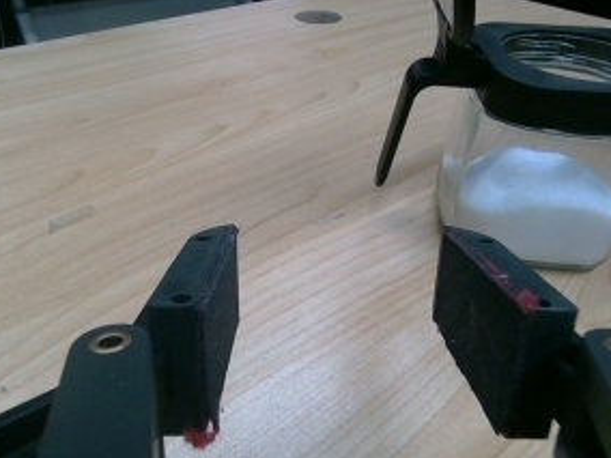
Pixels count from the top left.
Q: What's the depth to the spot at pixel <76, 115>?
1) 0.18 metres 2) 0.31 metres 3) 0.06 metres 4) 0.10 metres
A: 2
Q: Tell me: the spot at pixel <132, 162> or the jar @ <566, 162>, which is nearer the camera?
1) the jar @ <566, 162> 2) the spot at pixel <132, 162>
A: 1
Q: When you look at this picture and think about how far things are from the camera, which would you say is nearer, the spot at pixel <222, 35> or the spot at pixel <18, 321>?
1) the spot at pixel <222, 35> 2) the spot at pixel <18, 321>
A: 2
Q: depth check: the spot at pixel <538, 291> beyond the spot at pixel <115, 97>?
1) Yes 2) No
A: 2
